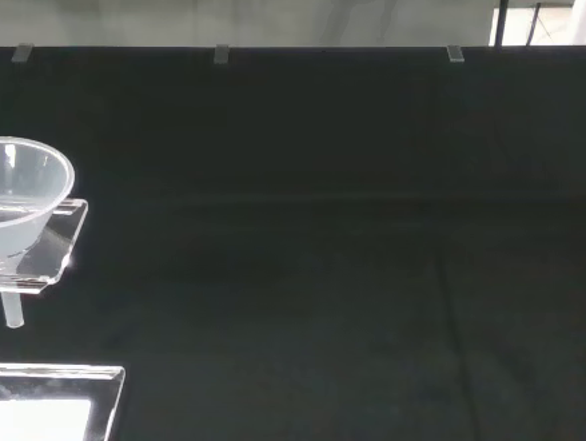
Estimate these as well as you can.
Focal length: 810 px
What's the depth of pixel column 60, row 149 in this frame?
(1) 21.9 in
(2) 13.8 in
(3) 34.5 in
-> 3
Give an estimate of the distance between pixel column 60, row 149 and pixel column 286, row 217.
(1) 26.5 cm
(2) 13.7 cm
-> 1
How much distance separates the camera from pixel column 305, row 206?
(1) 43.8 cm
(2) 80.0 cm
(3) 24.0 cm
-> 2
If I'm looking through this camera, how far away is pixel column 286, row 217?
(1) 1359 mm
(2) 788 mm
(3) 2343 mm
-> 2
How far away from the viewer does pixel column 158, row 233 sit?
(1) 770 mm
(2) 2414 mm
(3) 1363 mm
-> 1
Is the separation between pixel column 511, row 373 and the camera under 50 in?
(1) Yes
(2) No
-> 1
